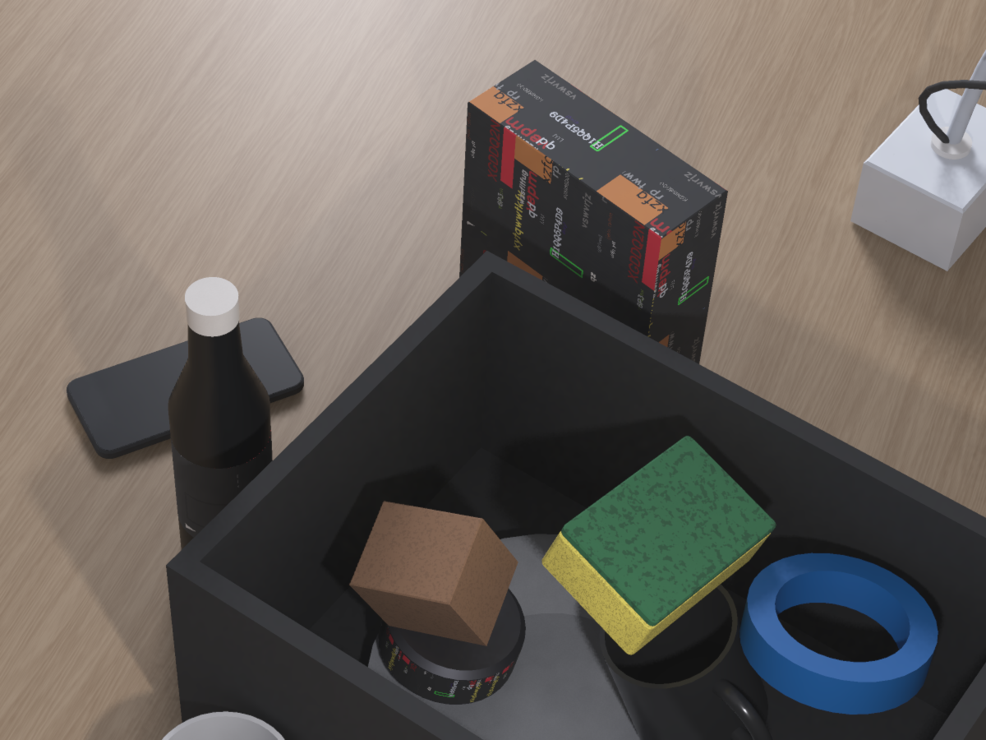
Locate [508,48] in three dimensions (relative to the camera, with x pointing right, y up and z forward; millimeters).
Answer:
(12, 250, 1802)

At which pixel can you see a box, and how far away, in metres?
(591, 206), 1.428 metres

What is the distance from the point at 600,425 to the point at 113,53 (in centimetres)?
56.9

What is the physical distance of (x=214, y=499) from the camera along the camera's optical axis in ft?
4.55

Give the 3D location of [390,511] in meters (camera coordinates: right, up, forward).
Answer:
(-0.059, -0.081, 1.335)

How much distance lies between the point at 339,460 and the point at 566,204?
22.9 cm

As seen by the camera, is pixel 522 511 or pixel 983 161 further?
pixel 983 161

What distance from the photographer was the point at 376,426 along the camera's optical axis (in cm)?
136.7

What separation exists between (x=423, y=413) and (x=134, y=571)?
0.693ft

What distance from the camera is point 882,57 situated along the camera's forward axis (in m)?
1.81

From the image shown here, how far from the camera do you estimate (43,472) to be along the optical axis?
1.50m

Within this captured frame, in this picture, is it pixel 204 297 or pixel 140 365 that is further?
pixel 140 365

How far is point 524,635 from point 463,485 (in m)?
0.15

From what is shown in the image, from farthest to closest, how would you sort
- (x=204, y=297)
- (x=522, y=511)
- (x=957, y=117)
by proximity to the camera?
1. (x=957, y=117)
2. (x=522, y=511)
3. (x=204, y=297)

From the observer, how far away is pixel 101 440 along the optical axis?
151.2cm

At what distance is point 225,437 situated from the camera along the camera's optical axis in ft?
4.42

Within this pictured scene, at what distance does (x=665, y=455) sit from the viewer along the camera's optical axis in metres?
1.31

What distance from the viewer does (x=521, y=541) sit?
145.4 cm
